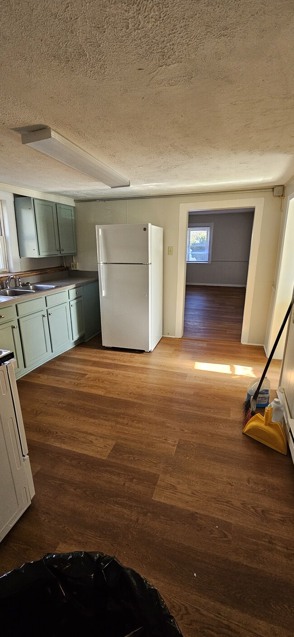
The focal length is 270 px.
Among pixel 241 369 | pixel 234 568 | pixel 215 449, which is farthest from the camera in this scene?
pixel 241 369

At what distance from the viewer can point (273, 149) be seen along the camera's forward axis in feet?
6.59

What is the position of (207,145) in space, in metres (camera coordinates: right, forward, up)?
(0.43, 1.93, 1.23)

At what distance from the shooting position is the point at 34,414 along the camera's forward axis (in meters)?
2.33

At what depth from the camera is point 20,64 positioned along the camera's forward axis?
1.04 meters

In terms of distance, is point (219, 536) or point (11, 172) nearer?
point (219, 536)

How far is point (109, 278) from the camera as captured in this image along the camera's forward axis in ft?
11.5

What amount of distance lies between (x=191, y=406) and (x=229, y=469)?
0.72 m

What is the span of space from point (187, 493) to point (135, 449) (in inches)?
18.6

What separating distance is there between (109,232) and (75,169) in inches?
38.7

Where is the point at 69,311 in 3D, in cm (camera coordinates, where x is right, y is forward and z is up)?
(-105, 367, 10)

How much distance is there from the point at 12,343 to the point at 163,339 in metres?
2.19

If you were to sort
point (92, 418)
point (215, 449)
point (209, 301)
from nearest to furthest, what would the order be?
1. point (215, 449)
2. point (92, 418)
3. point (209, 301)

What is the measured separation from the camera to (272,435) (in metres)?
1.94

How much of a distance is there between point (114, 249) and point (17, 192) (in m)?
1.45

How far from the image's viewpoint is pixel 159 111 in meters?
1.43

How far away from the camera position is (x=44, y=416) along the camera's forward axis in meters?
2.30

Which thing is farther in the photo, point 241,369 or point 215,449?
point 241,369

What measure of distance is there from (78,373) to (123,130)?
2352 millimetres

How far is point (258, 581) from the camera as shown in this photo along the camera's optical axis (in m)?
1.16

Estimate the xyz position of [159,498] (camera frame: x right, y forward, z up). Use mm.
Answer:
(74, 1548, -1028)

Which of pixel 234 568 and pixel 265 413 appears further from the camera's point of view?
pixel 265 413

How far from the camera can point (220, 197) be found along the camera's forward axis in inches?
144
